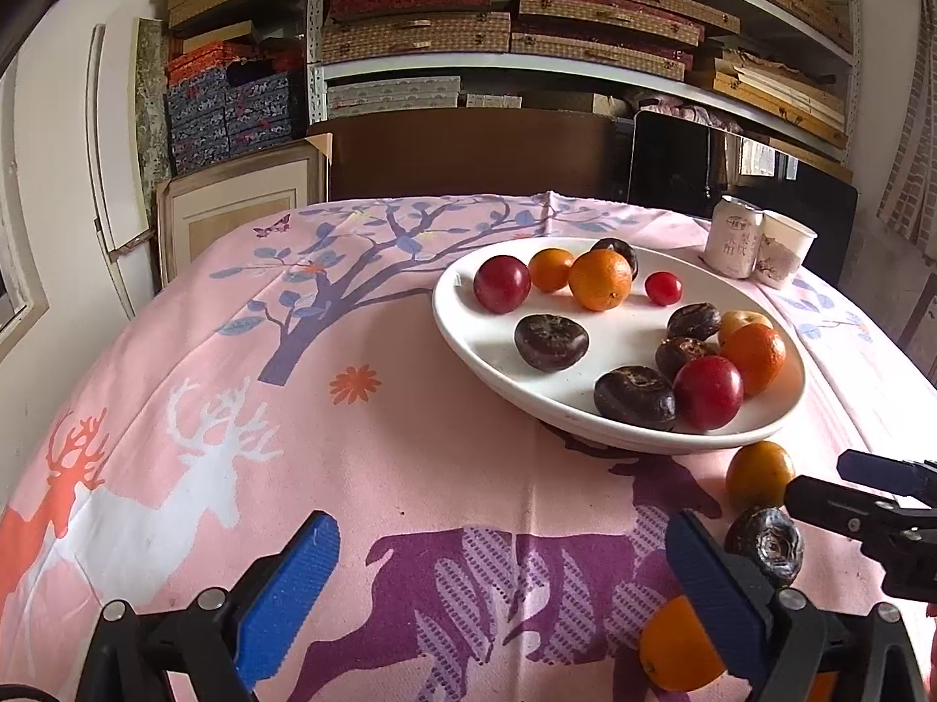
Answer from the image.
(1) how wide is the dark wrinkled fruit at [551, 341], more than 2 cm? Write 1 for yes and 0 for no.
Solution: 1
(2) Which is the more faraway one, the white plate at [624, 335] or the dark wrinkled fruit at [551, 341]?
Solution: the white plate
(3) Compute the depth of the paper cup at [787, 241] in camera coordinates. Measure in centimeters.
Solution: 34.8 cm
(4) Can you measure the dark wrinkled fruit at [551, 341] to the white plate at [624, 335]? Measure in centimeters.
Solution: 8.1 cm
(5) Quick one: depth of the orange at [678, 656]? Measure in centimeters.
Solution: 10.2 cm
